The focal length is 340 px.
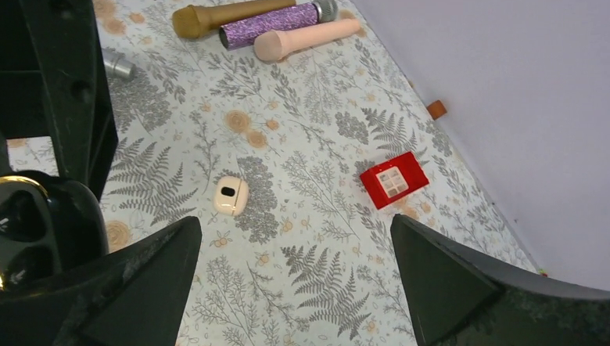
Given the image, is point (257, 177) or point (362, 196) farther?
point (362, 196)

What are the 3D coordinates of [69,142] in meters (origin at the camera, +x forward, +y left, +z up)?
(0.145, 0.103, 0.014)

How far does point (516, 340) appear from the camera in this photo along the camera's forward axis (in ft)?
0.213

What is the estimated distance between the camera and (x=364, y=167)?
1.880 ft

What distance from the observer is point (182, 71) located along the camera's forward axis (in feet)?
1.727

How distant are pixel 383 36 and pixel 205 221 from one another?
530 mm

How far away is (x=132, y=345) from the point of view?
87 mm

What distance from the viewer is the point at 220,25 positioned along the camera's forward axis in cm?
55.8

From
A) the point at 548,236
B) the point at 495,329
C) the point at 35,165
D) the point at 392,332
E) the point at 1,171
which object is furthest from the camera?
the point at 548,236

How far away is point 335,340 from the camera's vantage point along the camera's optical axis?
44.8 centimetres

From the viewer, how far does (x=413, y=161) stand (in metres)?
0.574

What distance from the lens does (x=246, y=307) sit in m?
0.426

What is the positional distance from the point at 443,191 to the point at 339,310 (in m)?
0.294

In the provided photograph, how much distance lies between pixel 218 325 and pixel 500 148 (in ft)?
1.820

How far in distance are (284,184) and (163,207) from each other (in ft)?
0.569

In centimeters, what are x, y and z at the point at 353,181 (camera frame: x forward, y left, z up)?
(55.5, -8.0, -1.4)

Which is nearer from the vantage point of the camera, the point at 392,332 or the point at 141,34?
the point at 392,332

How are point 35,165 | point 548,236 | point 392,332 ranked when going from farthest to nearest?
point 548,236 > point 392,332 > point 35,165

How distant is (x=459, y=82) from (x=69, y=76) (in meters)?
0.634

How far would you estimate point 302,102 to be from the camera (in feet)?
1.906

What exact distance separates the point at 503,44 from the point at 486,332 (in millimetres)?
596

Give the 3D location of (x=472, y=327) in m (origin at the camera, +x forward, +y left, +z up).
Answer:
(0.081, -0.041, -0.037)

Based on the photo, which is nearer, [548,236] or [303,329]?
[303,329]
